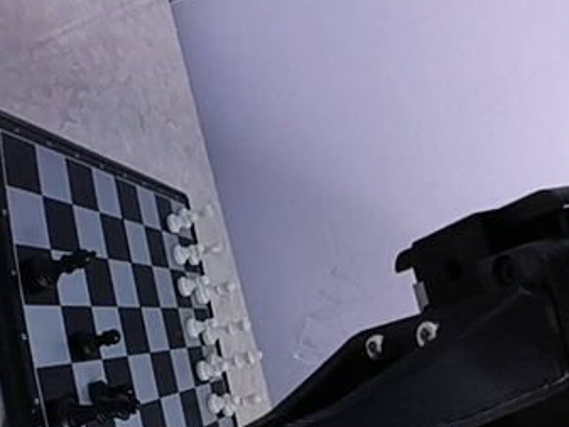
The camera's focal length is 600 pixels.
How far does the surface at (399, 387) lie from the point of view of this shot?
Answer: Around 10.2 cm.
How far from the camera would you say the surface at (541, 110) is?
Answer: Depth: 70.3 cm.
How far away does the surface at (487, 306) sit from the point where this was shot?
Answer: The surface at (487, 306) sits about 11.0 cm away.
